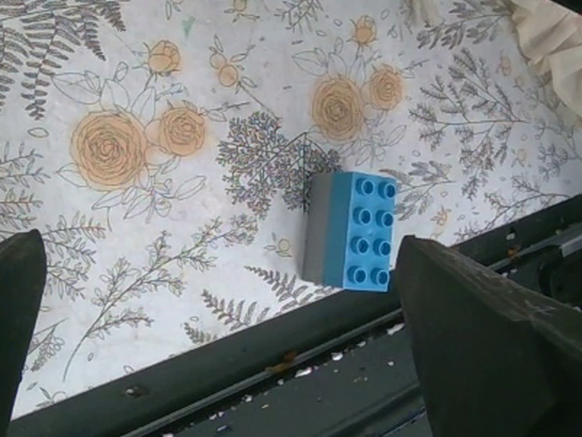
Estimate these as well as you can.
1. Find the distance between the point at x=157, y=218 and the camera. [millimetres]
322 mm
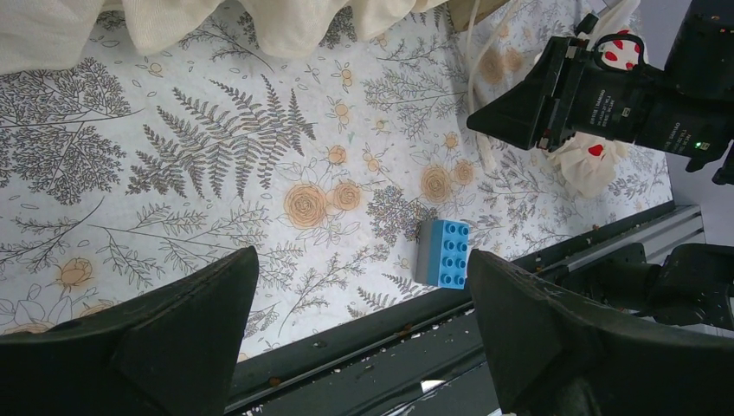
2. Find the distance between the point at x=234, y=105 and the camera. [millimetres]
310 mm
